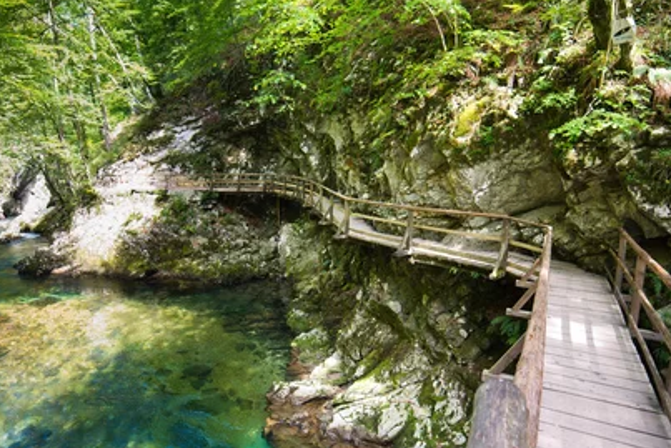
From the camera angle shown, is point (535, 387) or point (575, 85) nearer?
point (535, 387)

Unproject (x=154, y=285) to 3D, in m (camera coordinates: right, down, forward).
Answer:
(-7.07, 2.39, 14.12)

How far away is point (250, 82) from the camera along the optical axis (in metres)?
18.8

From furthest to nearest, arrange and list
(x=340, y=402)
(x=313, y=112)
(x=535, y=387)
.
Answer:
1. (x=313, y=112)
2. (x=340, y=402)
3. (x=535, y=387)

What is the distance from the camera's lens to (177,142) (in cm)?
1891

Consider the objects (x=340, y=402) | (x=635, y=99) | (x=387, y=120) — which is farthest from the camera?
(x=387, y=120)

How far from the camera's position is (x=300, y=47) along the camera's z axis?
42.7 feet

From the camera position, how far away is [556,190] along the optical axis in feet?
24.4

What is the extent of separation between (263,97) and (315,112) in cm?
199

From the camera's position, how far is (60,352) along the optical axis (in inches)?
366

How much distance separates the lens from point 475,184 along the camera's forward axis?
796cm

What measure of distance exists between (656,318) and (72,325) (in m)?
13.1

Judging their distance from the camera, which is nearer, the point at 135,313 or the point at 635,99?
the point at 635,99

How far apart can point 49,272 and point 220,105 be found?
1090 centimetres

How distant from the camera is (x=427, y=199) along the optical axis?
9.04 meters

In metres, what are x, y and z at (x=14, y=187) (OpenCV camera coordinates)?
(-24.94, -2.82, 27.84)

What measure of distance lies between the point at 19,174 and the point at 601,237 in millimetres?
36183

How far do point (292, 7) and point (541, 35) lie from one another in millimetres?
5801

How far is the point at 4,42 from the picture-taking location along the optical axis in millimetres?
9013

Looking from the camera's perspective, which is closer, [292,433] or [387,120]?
[292,433]

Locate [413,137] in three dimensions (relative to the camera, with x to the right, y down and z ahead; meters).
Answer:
(1.73, -1.95, 9.06)

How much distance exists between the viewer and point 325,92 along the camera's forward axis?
1298cm

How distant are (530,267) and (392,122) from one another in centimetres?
522
